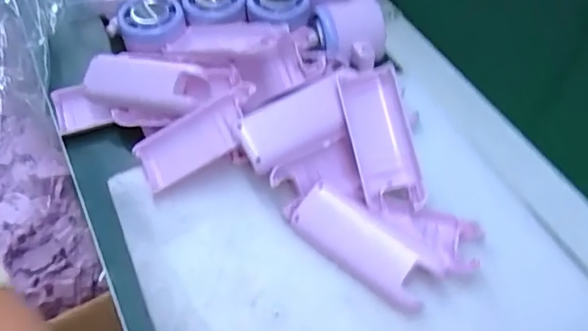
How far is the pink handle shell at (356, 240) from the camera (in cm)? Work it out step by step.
Edges: (294, 209), (420, 303)
Real size ≈ 10.7 cm
Apparent size = √((420 - 294)² + (303 - 209)²) = 157 px
Focal length ≈ 550 px
Distance = focal length · real size / apparent size = 550 · 10.7 / 157 = 37.5 cm
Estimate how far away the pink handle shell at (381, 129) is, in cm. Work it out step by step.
Edges: (380, 66), (416, 210)
Real size ≈ 10.6 cm
Apparent size = √((416 - 380)² + (210 - 66)²) = 148 px
Distance = focal length · real size / apparent size = 550 · 10.6 / 148 = 39.4 cm
